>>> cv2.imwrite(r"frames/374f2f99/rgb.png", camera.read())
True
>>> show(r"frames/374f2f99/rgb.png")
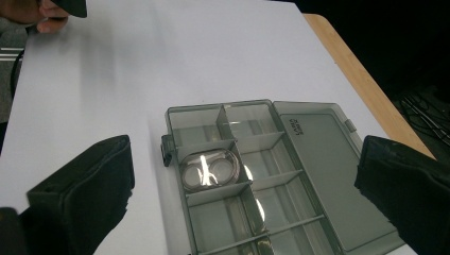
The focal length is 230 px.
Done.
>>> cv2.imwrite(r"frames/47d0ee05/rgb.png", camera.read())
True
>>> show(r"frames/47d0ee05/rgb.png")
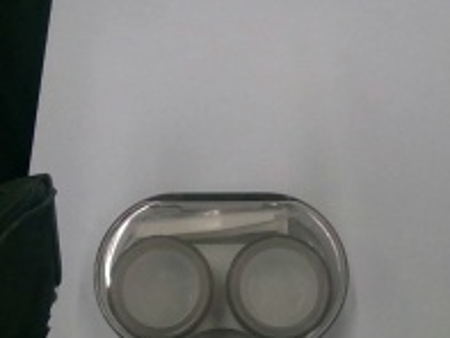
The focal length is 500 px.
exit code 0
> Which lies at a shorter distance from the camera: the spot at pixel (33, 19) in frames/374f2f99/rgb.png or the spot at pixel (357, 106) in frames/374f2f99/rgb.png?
the spot at pixel (33, 19) in frames/374f2f99/rgb.png
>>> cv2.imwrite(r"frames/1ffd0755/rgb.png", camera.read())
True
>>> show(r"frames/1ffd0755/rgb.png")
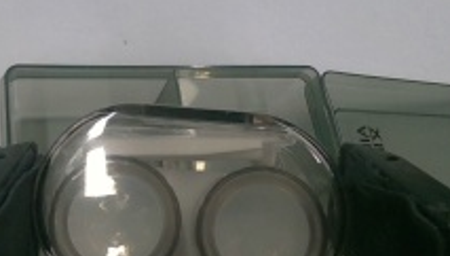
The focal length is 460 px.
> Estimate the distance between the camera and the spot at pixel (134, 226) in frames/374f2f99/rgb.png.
~21.8 centimeters
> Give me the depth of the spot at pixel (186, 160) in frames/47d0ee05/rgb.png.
~15.4 centimeters
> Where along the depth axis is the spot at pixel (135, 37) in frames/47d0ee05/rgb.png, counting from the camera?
~16.6 centimeters
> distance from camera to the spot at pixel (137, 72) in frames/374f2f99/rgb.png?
~31.9 centimeters
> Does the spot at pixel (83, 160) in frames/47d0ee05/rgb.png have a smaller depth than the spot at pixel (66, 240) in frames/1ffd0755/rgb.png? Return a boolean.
false
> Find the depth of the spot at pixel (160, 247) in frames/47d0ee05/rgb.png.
~12.8 centimeters
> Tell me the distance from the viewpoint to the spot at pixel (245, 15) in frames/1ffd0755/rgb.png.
~26.1 centimeters
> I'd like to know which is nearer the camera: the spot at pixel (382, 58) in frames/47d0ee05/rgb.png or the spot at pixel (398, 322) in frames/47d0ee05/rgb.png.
the spot at pixel (398, 322) in frames/47d0ee05/rgb.png
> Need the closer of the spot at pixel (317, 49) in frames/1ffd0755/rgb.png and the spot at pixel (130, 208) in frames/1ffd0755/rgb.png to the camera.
the spot at pixel (130, 208) in frames/1ffd0755/rgb.png
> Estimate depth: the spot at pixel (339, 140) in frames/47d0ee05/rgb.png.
~15.4 centimeters
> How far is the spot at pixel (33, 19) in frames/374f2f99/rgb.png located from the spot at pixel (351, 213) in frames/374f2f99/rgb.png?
~46.3 centimeters
